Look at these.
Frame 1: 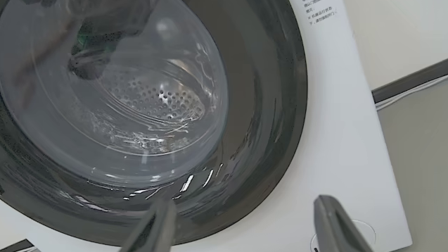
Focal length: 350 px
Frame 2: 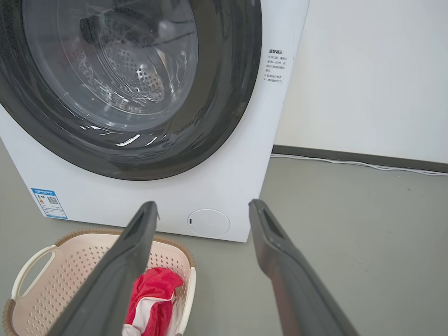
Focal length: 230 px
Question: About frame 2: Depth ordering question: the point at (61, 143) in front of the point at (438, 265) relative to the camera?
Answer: yes

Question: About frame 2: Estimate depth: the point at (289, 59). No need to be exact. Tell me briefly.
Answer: Around 412 mm.

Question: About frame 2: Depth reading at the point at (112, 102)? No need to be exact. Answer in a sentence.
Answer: I'd estimate 478 mm.

